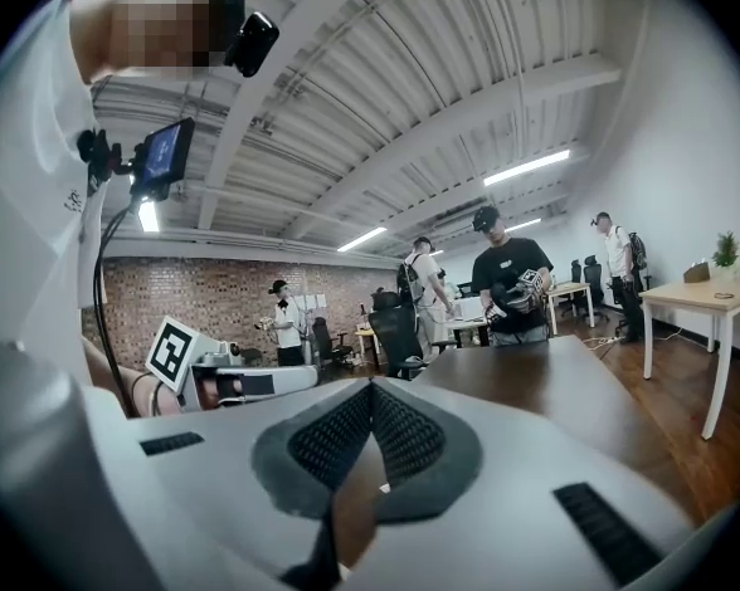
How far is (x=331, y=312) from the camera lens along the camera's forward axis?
444.7cm

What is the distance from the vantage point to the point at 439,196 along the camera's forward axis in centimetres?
315.1

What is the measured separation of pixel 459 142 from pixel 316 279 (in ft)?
12.34

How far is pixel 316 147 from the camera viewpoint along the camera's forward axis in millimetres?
1774

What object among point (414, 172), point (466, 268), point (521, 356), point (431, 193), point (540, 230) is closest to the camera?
point (521, 356)

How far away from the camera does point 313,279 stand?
4242mm

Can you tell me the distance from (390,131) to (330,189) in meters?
1.24

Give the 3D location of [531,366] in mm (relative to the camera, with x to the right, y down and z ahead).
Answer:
(664, 300, 626)

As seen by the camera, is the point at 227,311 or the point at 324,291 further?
the point at 324,291

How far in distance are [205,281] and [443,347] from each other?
3.55m

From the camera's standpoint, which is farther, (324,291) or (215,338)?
(324,291)

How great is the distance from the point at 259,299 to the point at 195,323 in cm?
118.1

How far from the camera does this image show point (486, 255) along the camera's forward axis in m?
1.12

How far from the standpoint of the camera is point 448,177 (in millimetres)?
2686

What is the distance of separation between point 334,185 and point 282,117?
1.28 m

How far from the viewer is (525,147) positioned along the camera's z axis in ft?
5.97

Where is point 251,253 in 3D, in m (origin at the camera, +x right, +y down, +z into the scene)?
(-2.208, -0.767, 3.143)

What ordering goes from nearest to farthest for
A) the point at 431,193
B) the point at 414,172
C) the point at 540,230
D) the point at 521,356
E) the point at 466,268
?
1. the point at 521,356
2. the point at 414,172
3. the point at 431,193
4. the point at 540,230
5. the point at 466,268

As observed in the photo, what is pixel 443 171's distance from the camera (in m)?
2.52

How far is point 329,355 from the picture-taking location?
3506 mm

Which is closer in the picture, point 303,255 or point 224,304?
point 224,304

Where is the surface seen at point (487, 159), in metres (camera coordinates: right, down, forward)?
(1.787, -2.041, 2.209)

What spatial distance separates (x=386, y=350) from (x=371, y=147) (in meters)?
2.25
